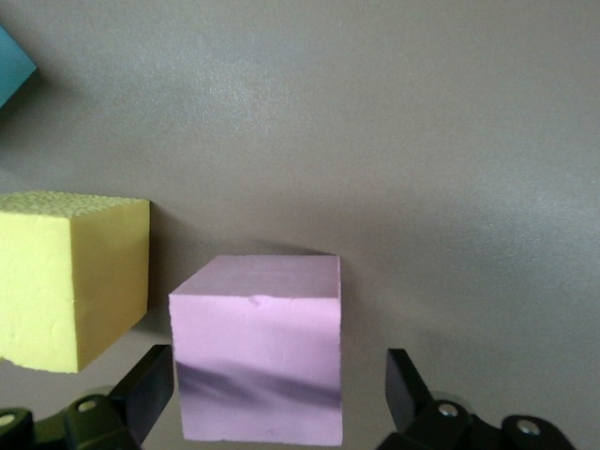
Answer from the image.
> Which arrow key, right or left, moves a cursor on this image from the yellow block located at 70,277 toward the pink block located at 258,370?
A: left
B: right
B
> Imagine a barrier running down the left edge of the frame. Which would be nearer to it sideways, the pink block located at 258,370 or the yellow block located at 70,277?
A: the yellow block
B: the pink block
A
